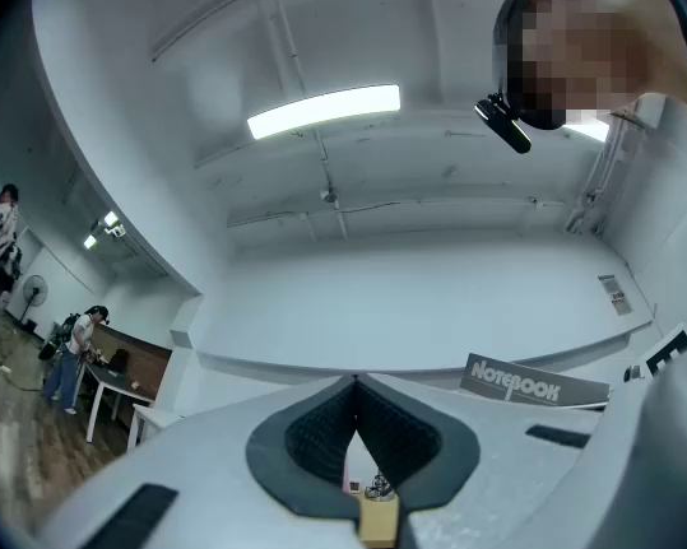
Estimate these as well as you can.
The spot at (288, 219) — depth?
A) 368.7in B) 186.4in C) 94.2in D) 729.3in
C
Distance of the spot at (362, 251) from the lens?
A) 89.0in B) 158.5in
A
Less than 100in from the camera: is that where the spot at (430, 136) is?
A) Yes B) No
A
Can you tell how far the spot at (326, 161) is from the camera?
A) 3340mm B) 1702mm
B
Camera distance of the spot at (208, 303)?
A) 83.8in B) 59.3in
A
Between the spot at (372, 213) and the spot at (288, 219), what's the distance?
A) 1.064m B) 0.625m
A
